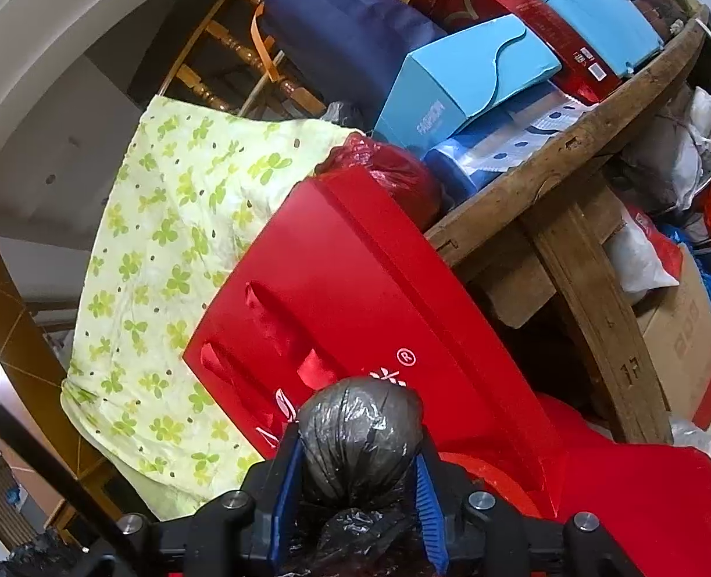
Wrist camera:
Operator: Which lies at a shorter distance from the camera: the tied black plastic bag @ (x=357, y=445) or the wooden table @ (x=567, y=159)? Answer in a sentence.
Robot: From the camera's viewpoint, the closer of the tied black plastic bag @ (x=357, y=445) and the wooden table @ (x=567, y=159) is the tied black plastic bag.
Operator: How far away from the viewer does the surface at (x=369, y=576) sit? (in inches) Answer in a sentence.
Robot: The depth of the surface at (x=369, y=576) is 3.5 in.
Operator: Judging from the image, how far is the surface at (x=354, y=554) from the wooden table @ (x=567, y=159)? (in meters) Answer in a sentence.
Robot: The 3D distance between the surface at (x=354, y=554) and the wooden table @ (x=567, y=159) comes to 0.441 m.
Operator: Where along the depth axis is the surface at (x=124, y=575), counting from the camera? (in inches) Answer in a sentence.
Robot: From the lens, the surface at (x=124, y=575) is about 1.7 in away.
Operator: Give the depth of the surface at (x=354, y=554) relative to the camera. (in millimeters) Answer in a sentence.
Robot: The surface at (x=354, y=554) lies at roughly 84 mm from the camera.
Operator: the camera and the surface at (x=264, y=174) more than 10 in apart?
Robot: Yes.
